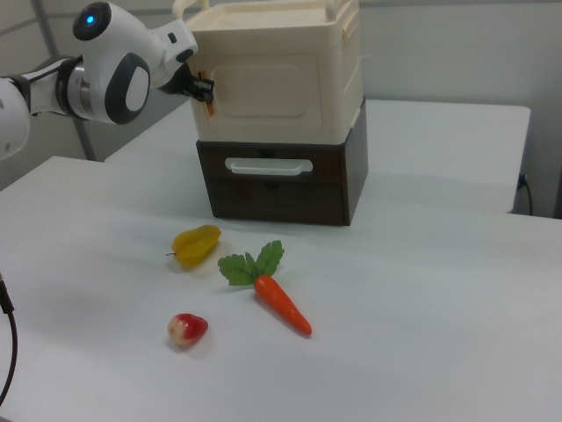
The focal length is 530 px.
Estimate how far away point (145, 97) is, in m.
0.88
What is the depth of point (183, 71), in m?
0.99
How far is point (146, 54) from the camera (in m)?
0.88
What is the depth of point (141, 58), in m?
0.87
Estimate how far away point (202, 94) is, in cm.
109.6
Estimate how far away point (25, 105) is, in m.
0.68
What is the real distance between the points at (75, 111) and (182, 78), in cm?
21.1
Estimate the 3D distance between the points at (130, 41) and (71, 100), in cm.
13.6
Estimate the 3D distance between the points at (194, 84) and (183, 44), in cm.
11.0
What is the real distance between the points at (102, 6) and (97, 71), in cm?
9.9
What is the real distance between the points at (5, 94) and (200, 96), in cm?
47.8
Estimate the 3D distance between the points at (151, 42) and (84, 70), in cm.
12.0
